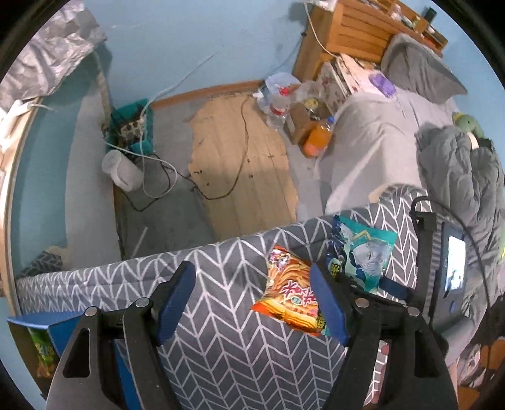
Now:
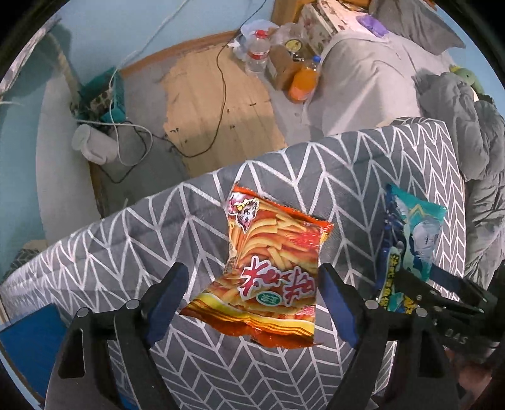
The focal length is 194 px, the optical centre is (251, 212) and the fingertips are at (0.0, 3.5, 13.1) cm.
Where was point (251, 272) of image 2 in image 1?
[289, 287]
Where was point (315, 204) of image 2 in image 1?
[318, 258]
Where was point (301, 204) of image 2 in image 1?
[310, 257]
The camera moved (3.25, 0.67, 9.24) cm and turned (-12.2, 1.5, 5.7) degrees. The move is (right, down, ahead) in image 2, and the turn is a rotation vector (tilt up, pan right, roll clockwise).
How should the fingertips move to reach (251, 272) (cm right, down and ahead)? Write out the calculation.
In image 1: (289, 287)
Lens distortion: too large to triangulate
Estimated depth ≈ 9.1 cm
Right of the camera = (x - centre x) * depth / focal length = (251 - 251) * 9.1 / 194 = 0.0 cm
Down from the camera = (y - centre y) * depth / focal length = (272 - 212) * 9.1 / 194 = 2.8 cm
From the fingertips = (right, down, depth) - fingertips = (0.0, 2.8, 9.1) - (0.0, 3.5, 13.1) = (0.0, -0.7, -4.0) cm
Would the fingertips close on that exact spot? maybe
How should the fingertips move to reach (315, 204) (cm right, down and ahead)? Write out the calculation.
In image 1: (318, 258)
Lens distortion: small
Corrected for the turn = (318, 258) rotated by (12.2, -1.5, -5.7) degrees = (313, 209)
Shift in y = 209 - 204 = 5 px, too small to triangulate
Estimated depth ≈ 14.1 cm
Right of the camera ≈ 4.9 cm
Down from the camera ≈ -0.6 cm
From the fingertips = (right, down, depth) - fingertips = (4.9, -0.6, 14.1) - (0.0, 3.5, 13.1) = (4.9, -4.1, 1.0) cm
Would the fingertips close on that exact spot? no
